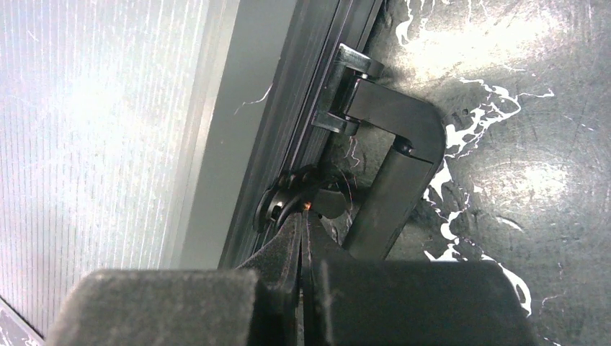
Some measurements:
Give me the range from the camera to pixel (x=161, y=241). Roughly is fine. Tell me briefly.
In camera coordinates, pixel (x=161, y=241) has a depth of 12 centimeters.
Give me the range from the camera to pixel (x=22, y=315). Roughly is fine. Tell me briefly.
In camera coordinates, pixel (x=22, y=315) has a depth of 19 centimeters.
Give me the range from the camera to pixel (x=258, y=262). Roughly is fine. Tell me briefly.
In camera coordinates, pixel (x=258, y=262) has a depth of 8 centimeters.
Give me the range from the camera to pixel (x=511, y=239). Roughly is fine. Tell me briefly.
In camera coordinates, pixel (x=511, y=239) has a depth of 16 centimeters.
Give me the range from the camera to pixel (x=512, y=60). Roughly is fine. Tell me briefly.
In camera coordinates, pixel (x=512, y=60) has a depth of 14 centimeters.
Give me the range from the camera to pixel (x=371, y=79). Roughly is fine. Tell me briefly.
In camera coordinates, pixel (x=371, y=79) has a depth of 14 centimeters.
